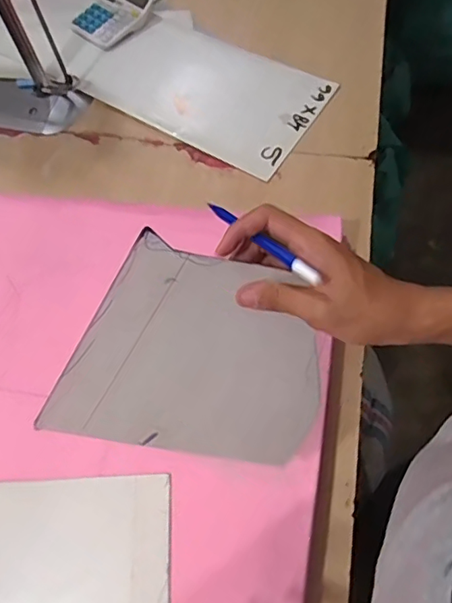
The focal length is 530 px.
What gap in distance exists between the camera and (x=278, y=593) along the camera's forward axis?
582mm

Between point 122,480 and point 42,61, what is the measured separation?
71.6 cm

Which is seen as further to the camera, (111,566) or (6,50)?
(6,50)

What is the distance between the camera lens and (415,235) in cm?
167.0

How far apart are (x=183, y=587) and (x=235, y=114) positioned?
715 millimetres

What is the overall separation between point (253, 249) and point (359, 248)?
1.470 ft

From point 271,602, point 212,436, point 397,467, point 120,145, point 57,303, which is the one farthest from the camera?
point 397,467

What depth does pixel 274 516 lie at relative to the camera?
0.61 m

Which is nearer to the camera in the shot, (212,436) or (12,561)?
(212,436)

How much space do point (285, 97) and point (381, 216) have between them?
0.80 m

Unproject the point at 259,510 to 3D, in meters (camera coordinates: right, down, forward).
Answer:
(0.038, 0.237, 0.612)

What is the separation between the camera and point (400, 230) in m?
1.66

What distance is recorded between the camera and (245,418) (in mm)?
508

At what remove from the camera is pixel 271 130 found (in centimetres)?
90.2

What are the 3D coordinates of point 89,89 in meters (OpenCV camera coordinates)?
(-0.248, -0.385, 0.954)

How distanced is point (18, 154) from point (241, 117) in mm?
390

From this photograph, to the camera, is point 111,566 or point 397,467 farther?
point 397,467

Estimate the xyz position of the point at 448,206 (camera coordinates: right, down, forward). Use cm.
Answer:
(70.3, -30.0, 166.5)

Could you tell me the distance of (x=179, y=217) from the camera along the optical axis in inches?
30.48

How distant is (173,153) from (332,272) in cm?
57.2

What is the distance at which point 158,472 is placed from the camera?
0.64 meters

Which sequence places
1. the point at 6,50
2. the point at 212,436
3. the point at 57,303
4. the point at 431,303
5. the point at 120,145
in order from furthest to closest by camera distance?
1. the point at 6,50
2. the point at 120,145
3. the point at 57,303
4. the point at 212,436
5. the point at 431,303

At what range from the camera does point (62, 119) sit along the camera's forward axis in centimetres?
93.9
